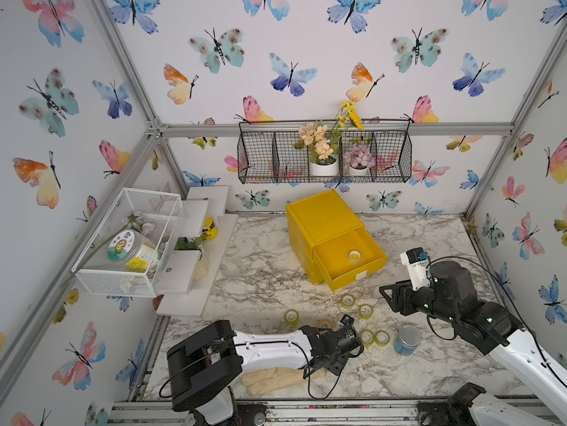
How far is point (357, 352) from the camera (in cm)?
68.0
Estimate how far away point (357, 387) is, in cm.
81.1
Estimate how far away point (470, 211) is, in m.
1.237
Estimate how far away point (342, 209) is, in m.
0.947
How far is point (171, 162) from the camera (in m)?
1.040
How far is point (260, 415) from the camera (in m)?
0.757
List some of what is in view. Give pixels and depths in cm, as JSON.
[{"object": "clear tape roll bottom", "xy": [355, 256], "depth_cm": 90.0}, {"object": "yellow three-drawer cabinet", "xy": [331, 243], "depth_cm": 85.5}, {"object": "white stepped shelf", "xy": [190, 275], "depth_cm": 85.5}, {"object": "yellow toy figure", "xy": [210, 230], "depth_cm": 109.4}, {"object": "small green plant", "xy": [186, 243], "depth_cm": 98.6}, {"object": "blue tin can", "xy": [407, 339], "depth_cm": 81.2}]
